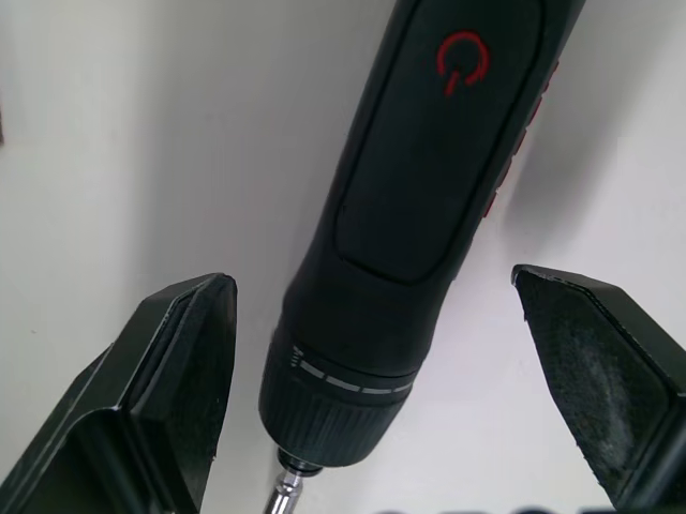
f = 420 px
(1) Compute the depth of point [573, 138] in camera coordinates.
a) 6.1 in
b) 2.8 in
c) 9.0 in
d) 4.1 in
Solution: d) 4.1 in
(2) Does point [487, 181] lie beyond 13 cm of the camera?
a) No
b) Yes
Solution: a) No
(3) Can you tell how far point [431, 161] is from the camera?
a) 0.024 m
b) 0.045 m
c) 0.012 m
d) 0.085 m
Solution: d) 0.085 m
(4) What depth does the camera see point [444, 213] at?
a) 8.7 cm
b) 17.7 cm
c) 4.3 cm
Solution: a) 8.7 cm
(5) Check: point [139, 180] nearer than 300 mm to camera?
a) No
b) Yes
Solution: b) Yes
